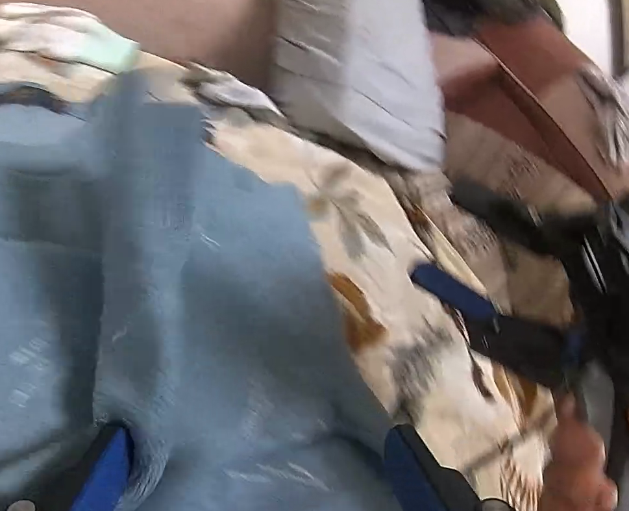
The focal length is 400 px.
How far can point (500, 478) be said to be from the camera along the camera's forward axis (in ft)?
1.09

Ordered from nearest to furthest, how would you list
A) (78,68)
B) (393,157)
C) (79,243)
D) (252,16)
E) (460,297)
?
(79,243) < (460,297) < (78,68) < (252,16) < (393,157)

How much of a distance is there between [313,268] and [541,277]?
20.68 inches

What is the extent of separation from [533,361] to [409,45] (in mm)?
484

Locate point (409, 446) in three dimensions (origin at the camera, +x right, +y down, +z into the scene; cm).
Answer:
(2.7, 4.9, 9.5)

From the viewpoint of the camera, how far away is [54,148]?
0.19 metres

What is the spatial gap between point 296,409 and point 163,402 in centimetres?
10.5

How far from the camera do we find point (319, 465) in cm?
18.4

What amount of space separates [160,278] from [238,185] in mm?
188

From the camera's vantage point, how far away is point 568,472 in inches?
5.96

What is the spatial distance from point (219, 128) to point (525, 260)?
0.56 metres

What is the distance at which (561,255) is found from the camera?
155 millimetres

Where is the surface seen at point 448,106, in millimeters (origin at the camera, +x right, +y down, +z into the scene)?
(285, -318, 764)

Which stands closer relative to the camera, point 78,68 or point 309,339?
point 309,339

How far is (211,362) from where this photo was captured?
0.18 m

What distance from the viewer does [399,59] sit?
0.49 meters

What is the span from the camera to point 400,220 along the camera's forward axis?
0.57 metres

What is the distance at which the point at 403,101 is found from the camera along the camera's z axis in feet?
1.67

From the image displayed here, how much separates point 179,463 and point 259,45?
47.3 centimetres

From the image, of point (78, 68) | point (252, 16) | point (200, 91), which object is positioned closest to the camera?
point (78, 68)

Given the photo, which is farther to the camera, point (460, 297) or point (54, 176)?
point (460, 297)

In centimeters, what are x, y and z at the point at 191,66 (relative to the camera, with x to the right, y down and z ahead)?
(-12.4, -21.2, 38.9)
